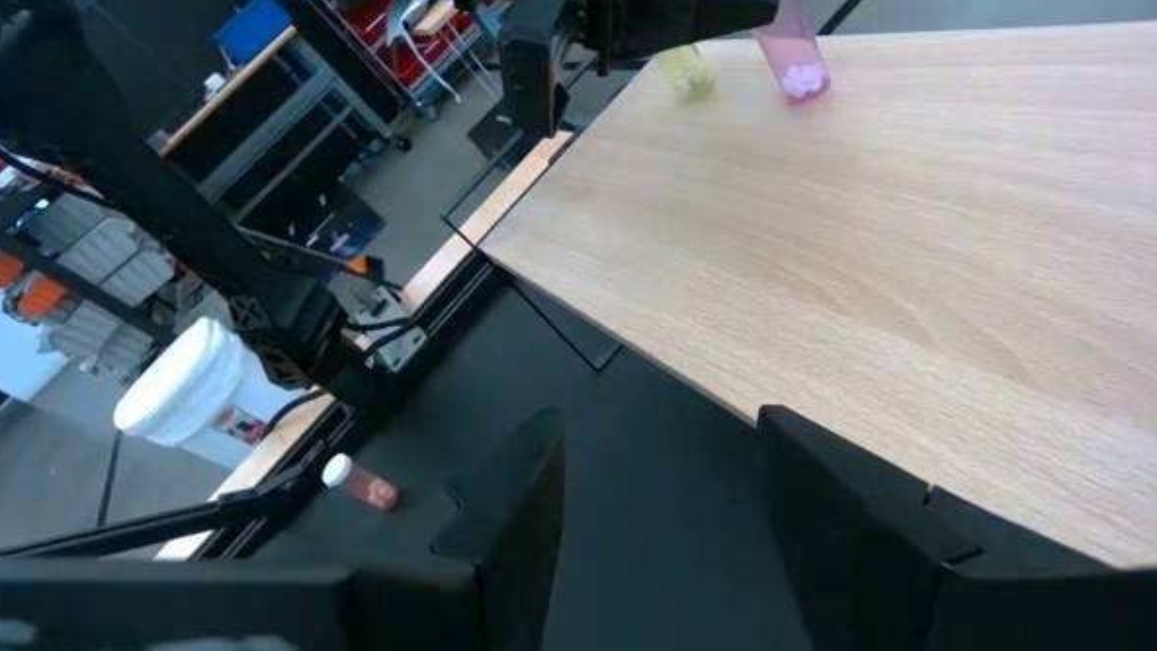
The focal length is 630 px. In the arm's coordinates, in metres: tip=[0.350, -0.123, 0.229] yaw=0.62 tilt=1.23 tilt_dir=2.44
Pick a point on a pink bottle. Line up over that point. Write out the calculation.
Pink bottle: pixel (784, 38)
Where the gripper would land: (841, 603)
Gap right in the picture ≈ 0.050 m (measured in the arm's xy plane; from this camera angle, the point appears left of the landing spot)
Gap up in the picture ≈ 0.221 m
Picture right, in the arm's axes = (cos(yaw), sin(yaw)) = (cos(0.62), sin(0.62)) = (0.814, 0.581)
Picture up, in the arm's axes = (-sin(yaw), cos(yaw)) = (-0.581, 0.814)
Move = gap right * picture right + gap up * picture up = 0.050 * (0.814, 0.581) + 0.221 * (-0.581, 0.814) = (-0.088, 0.209) m
New position = tip + move = (0.350, -0.123) + (-0.088, 0.209) = (0.262, 0.086) m
Distance to move = sqrt((-0.088)^2 + 0.209^2) = 0.227 m
Lined up to begin with (within 0.02 m)? 0.227 >= 0.02, so no
